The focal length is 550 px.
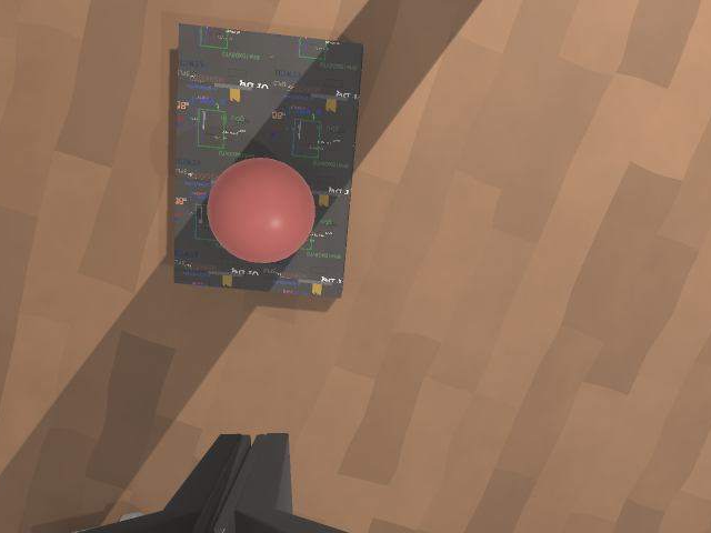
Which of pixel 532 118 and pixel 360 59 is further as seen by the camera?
pixel 532 118

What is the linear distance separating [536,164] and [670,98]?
0.339 ft

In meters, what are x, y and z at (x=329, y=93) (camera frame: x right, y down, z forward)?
(-0.017, -0.113, 0.363)

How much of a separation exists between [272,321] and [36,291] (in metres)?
0.175

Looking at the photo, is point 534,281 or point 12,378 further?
point 12,378

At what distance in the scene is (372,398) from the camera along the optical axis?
1.420ft

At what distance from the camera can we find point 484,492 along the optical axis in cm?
44.7

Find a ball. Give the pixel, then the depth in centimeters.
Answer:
(261,210), 31.6 centimeters

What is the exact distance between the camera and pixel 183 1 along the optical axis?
376 mm

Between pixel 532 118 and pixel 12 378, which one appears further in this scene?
pixel 12 378

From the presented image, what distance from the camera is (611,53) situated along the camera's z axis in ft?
1.217

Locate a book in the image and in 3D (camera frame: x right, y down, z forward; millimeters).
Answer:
(269, 119), at (-56, -97, 368)

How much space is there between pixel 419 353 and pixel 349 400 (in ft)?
0.219

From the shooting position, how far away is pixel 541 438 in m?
0.435

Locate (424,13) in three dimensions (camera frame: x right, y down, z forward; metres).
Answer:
(0.047, -0.171, 0.371)

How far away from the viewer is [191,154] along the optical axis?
0.375m

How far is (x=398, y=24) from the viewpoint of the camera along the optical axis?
37.3cm

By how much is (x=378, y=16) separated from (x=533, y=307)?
0.777 ft

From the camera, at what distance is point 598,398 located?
42.6cm
